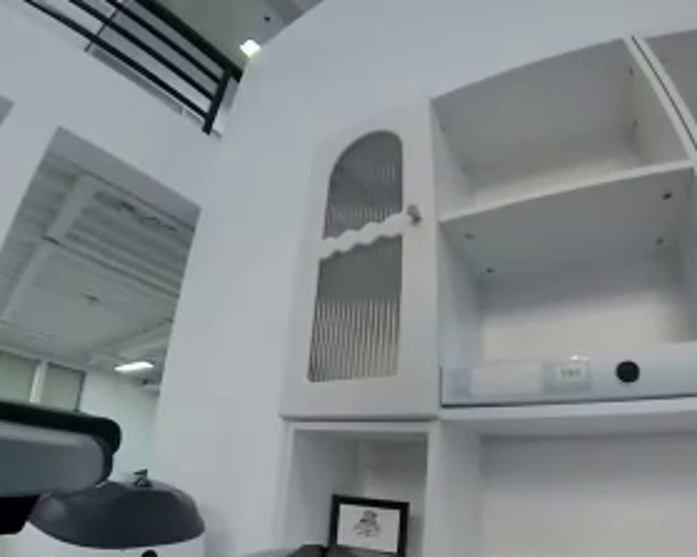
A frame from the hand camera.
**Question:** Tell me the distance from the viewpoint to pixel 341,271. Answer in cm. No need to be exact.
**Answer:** 69

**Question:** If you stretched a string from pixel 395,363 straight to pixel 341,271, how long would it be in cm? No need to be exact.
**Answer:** 22

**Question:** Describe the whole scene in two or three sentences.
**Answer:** A white shelving unit with mostly empty compartments stands against a white wall, and a small black-framed picture sits in a lower compartment. To the left, an opening in the wall shows a ceiling with a lit lamp, and a black railing runs along an upper level. Dark rounded objects are partly visible at the lower left.

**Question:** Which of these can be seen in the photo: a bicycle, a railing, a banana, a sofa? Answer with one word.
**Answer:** Railing

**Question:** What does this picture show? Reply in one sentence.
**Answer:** It shows a tilted, upward view of a white cabinet with open shelves and an arched, ribbed-glass door in a bright indoor space.

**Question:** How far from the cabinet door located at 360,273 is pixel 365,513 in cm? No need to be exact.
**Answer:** 45

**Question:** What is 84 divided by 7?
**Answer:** 84 divided by 7 is 12.

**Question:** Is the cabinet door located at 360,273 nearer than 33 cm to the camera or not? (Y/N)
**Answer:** N

